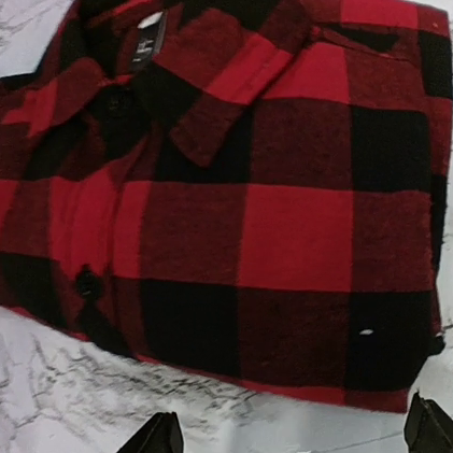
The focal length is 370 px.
<question>Suppose something hits the black button at (88, 284) on the side next to the collar. Does the black button at (88, 284) move left or right in the image?</question>
<answer>Left</answer>
<question>If the items were listed from top to bottom as they appear in the image, would the black button at (88, 284) come before the collar?</question>
<answer>No</answer>
<question>Looking from the camera, should the label 'the collar is on the left of the black button at (88, 284)' be rejected?</question>
<answer>Yes</answer>
